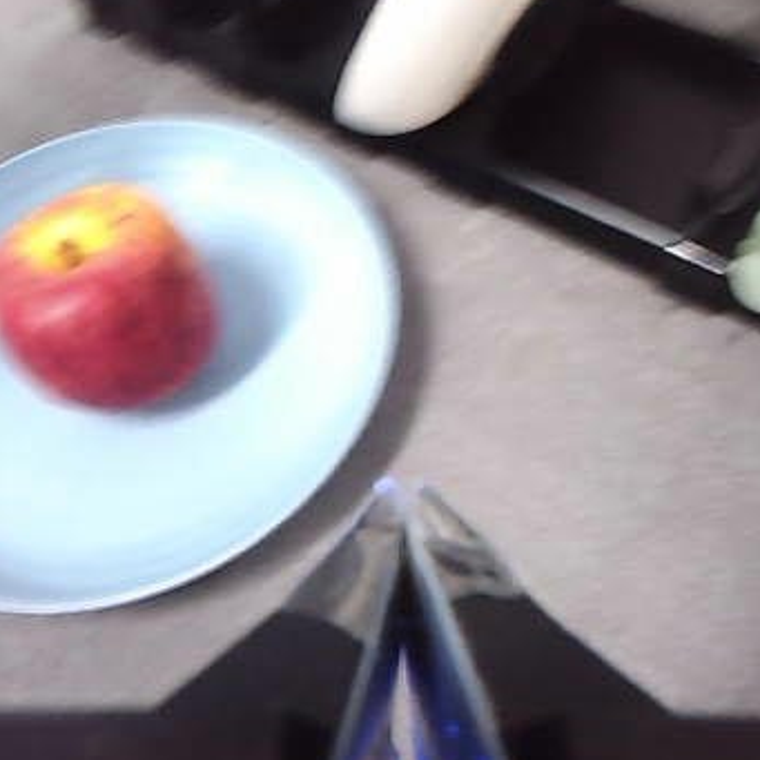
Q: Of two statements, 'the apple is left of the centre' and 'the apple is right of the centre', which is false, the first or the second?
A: the second
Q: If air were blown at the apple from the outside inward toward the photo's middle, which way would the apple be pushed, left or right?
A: right
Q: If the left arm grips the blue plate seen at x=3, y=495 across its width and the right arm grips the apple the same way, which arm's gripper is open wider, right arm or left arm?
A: left arm
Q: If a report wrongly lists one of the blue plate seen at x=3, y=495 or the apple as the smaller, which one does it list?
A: the blue plate
